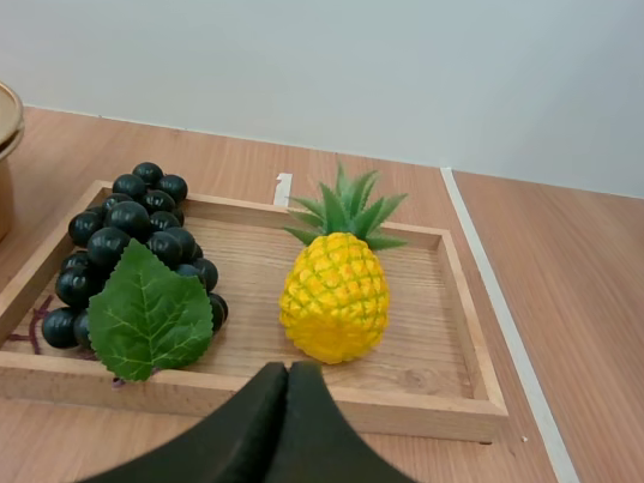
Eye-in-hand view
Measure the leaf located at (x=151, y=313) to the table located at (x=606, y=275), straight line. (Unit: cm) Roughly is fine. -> Roughly 36 cm.
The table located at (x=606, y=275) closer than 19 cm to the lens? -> No.
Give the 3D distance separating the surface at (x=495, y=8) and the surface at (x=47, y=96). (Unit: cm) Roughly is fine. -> Roughly 42 cm.
